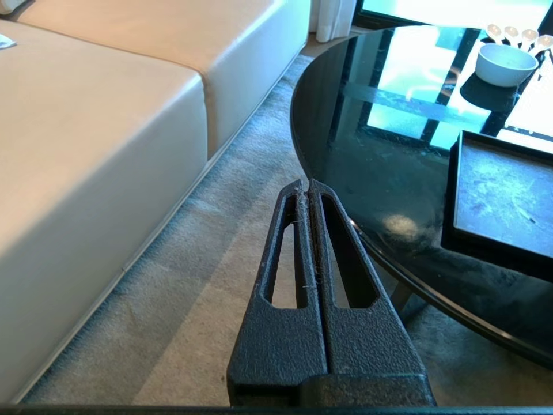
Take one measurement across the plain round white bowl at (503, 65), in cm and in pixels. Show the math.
True size ≈ 10.6 cm
Edges: (477, 59), (531, 72)
Size in the image = sqrt((531 - 477)^2 + (72 - 59)^2) = 56 px
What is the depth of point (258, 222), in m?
1.081
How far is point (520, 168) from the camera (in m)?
0.590
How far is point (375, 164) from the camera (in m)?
0.590
